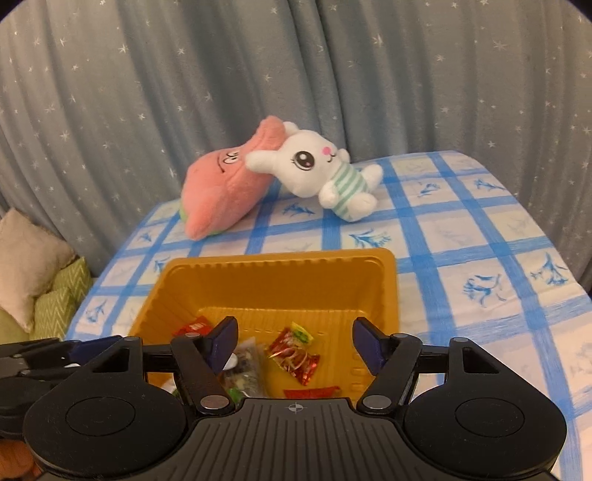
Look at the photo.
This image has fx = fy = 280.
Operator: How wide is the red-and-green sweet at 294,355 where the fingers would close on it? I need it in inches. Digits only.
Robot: 1.9
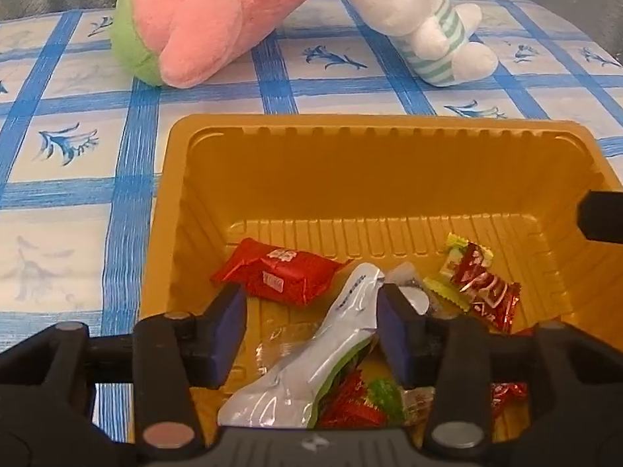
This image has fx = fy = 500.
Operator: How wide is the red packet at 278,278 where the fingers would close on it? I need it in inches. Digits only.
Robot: 1.1
